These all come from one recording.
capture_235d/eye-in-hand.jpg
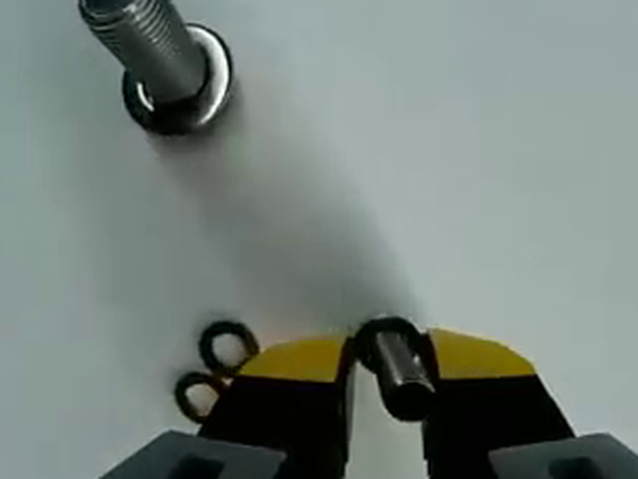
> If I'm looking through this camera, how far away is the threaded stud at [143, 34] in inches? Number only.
3.3
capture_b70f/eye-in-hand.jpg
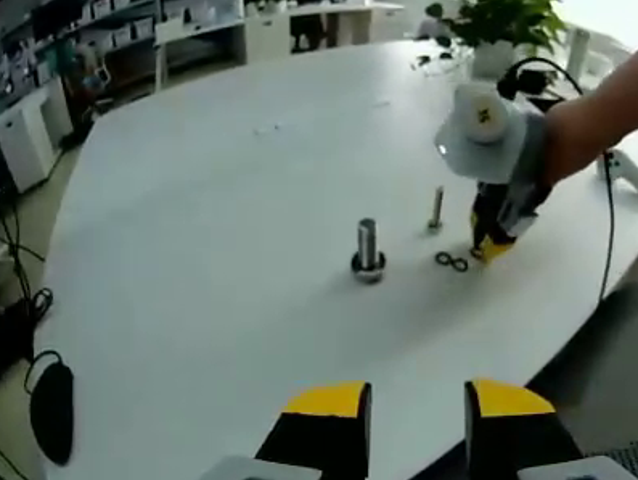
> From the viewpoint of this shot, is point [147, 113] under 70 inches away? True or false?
true
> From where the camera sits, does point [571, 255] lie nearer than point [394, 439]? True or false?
false
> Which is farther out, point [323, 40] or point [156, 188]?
point [323, 40]
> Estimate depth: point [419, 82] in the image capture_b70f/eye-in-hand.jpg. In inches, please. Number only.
31.6
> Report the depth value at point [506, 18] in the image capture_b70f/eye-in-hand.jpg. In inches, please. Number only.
27.7
